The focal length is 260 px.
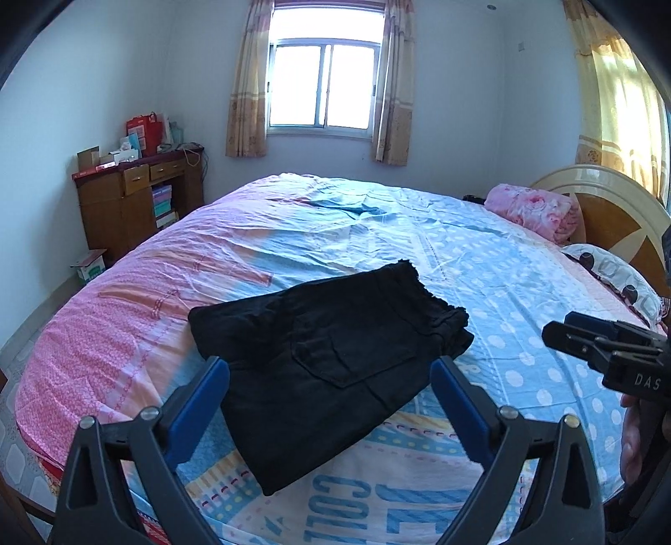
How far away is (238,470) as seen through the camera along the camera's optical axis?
0.160m

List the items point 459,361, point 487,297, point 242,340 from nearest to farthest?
point 242,340, point 459,361, point 487,297

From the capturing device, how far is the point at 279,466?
15.3 centimetres

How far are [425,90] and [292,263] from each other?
2.276 meters

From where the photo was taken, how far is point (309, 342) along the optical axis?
10.12 inches

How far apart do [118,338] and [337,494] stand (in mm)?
297

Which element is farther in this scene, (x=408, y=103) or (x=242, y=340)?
(x=408, y=103)

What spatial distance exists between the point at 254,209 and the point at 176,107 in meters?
2.345

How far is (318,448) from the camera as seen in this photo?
16.8 centimetres

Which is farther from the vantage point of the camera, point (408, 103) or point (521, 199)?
point (408, 103)

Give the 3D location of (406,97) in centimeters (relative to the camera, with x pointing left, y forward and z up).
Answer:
(-66.3, 165.8, 159.9)

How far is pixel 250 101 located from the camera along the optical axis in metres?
1.709

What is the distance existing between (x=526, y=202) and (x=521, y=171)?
34.44 inches

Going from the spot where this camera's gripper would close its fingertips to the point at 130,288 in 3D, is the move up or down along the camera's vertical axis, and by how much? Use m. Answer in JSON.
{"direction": "up", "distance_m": 0.033}

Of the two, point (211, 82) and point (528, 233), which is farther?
point (211, 82)

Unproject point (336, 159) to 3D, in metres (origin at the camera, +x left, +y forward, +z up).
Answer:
(-0.075, 2.070, 1.119)

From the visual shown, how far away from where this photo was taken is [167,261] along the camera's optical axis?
1.232 feet

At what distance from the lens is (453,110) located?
1.711 meters

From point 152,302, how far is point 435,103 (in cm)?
248.5

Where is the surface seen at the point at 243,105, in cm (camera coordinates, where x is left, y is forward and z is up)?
(73.1, 172.5, 156.4)

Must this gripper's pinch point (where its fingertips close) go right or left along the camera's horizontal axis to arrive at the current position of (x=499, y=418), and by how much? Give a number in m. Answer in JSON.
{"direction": "right", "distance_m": 0.055}

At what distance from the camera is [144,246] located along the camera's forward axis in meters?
0.433

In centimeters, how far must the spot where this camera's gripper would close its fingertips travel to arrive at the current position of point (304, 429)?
9.2

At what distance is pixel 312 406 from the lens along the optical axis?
0.195 meters

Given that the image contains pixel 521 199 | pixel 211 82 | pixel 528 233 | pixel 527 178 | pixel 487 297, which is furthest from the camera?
pixel 211 82

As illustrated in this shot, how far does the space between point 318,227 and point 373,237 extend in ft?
0.437

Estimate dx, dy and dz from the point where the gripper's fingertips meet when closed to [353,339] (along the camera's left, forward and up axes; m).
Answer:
(-0.027, 0.138, -0.022)
